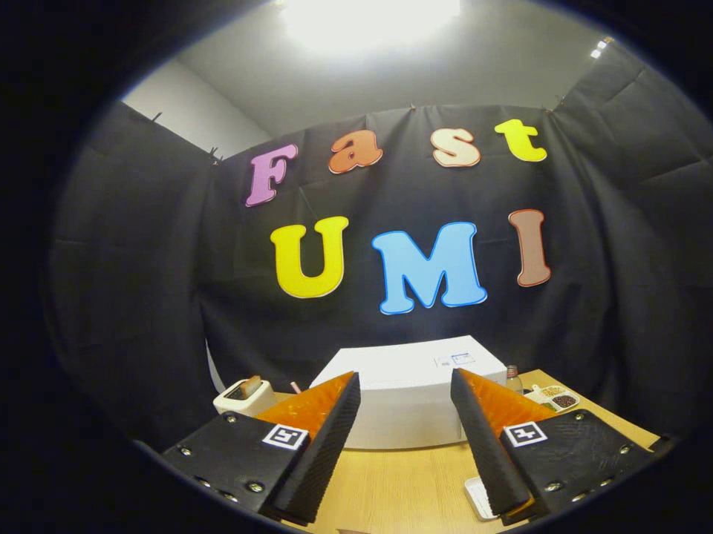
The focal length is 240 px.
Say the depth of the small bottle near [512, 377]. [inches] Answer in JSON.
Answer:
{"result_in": 15.3}
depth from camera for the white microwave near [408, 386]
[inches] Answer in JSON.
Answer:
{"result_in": 15.9}
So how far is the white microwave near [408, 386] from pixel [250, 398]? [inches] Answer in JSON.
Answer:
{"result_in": 17.6}
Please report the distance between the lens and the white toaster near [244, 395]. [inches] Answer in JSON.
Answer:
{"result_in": 21.7}
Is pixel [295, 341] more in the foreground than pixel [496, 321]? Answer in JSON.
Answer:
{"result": false}
